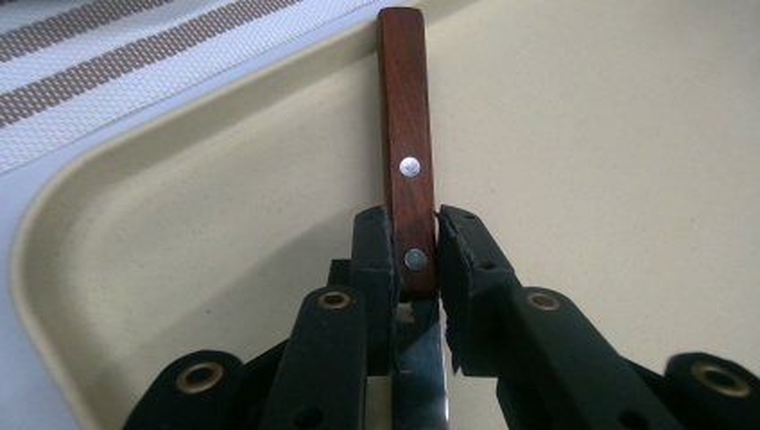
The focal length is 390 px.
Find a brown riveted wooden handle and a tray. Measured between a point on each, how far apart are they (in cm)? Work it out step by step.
Brown riveted wooden handle: at (400, 20), depth: about 11.2 cm
Tray: at (594, 101), depth: about 16.6 cm
Offset in the image plane: about 8.6 cm
Depth offset = 16.6 - 11.2 = 5.4 cm
Straight-line distance = sqrt(offset in the image plane^2 + depth offset^2) = sqrt(8.6^2 + 5.4^2) = 10.2 cm
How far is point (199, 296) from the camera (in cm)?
10.8
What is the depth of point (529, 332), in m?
0.06
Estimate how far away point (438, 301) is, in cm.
9.1
